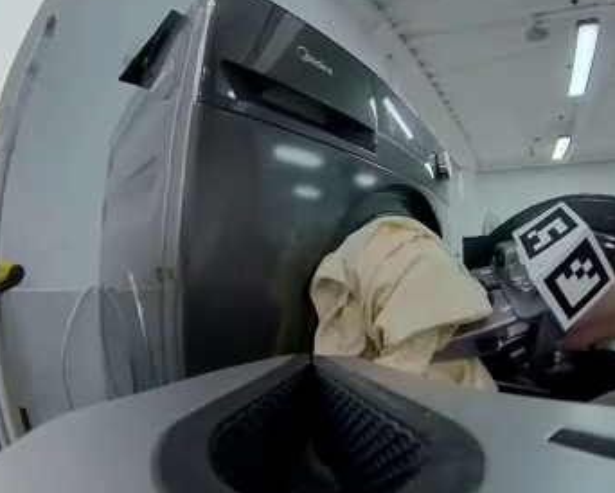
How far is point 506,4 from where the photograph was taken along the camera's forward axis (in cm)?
140.5

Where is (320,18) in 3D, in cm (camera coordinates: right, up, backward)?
(7.5, 139.6, -134.3)

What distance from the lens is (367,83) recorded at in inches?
11.33

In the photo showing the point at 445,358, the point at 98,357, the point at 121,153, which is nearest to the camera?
the point at 445,358

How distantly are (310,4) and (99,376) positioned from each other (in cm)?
194.9

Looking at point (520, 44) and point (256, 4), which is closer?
point (256, 4)

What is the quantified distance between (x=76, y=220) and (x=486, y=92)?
4.003 metres

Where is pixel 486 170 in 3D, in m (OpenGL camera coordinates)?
(3.446, 1.428, -4.505)

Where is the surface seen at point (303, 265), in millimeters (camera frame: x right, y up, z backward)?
(-4, -16, -223)

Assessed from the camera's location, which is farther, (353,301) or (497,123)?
(497,123)

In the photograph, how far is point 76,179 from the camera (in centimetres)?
59.1

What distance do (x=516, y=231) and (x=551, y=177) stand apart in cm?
565.3

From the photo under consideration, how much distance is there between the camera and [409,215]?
1.275 feet

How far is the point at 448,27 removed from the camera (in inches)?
72.91

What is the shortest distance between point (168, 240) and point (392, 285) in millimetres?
161

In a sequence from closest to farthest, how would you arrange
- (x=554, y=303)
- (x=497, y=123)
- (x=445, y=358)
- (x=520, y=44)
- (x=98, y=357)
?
(x=554, y=303)
(x=445, y=358)
(x=98, y=357)
(x=520, y=44)
(x=497, y=123)

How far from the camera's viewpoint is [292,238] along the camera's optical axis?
0.700 ft

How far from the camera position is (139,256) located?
0.222 m

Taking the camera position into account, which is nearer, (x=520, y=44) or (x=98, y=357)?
(x=98, y=357)

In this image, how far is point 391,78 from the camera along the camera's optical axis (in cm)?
210.0

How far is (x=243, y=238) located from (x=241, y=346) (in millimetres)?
77

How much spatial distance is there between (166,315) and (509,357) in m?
0.305

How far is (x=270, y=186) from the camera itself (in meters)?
0.196
